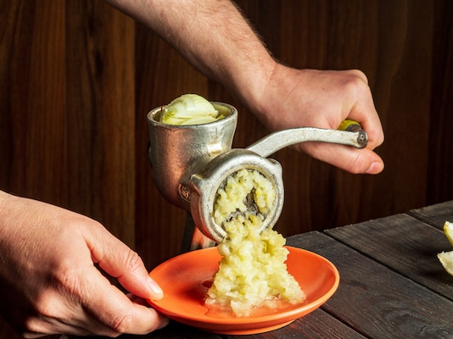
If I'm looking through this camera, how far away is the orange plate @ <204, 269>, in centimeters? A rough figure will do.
approx. 132 cm

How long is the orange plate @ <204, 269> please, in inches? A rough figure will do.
approx. 7 in

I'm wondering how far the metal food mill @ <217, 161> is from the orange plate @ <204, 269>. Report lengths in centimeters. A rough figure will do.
approx. 13 cm

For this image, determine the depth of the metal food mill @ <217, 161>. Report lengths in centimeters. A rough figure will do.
approx. 124 cm

